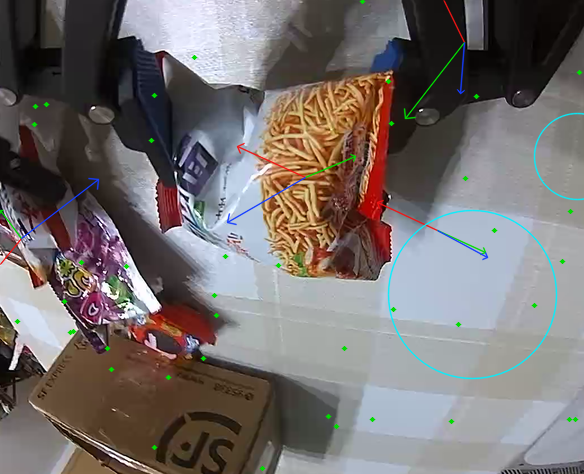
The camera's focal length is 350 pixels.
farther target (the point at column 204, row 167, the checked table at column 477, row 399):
checked table at column 477, row 399
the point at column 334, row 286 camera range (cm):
19
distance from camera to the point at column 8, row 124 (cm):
13
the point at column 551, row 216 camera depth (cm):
13
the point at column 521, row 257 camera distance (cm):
15
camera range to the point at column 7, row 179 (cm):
13
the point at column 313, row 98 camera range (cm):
7
